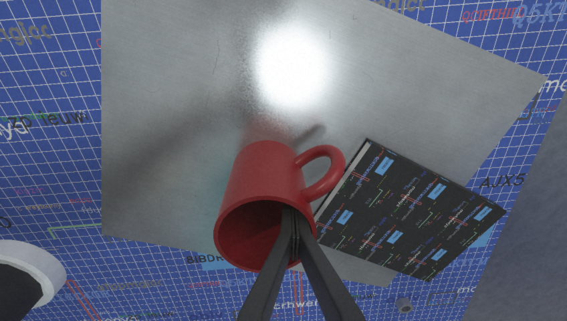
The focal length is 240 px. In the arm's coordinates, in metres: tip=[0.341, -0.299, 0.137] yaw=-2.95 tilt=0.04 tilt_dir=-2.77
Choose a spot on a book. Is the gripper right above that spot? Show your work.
Book: pixel (401, 214)
Spot straight below the gripper: (287, 173)
Gap right in the picture ≈ 0.117 m
Gap up in the picture ≈ -0.042 m
Picture right, in the arm's axes = (cos(yaw), sin(yaw)) = (cos(-2.95), sin(-2.95)) = (-0.982, -0.190)
Picture up, in the arm's axes = (-sin(yaw), cos(yaw)) = (0.190, -0.982)
Move = gap right · picture right + gap up · picture up = 0.117 · (-0.982, -0.190) + (-0.042) · (0.190, -0.982) = (-0.123, 0.019) m
Target = tip + move = (0.341, -0.299) + (-0.123, 0.019) = (0.218, -0.280) m
Distance to move = √((-0.123)² + 0.019²) = 0.124 m
Lined up (within 0.02 m)? 0.124 ≥ 0.02, so no
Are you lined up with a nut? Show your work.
Nut: pixel (404, 305)
Spot straight below the gripper: (287, 173)
Gap right in the picture ≈ 0.164 m
Gap up in the picture ≈ -0.204 m
Picture right, in the arm's axes = (cos(yaw), sin(yaw)) = (cos(-2.95), sin(-2.95)) = (-0.982, -0.190)
Picture up, in the arm's axes = (-sin(yaw), cos(yaw)) = (0.190, -0.982)
Move = gap right · picture right + gap up · picture up = 0.164 · (-0.982, -0.190) + (-0.204) · (0.190, -0.982) = (-0.200, 0.169) m
Target = tip + move = (0.341, -0.299) + (-0.200, 0.169) = (0.141, -0.130) m
Distance to move = √((-0.200)² + 0.169²) = 0.262 m
Lined up (within 0.02 m)? 0.262 ≥ 0.02, so no
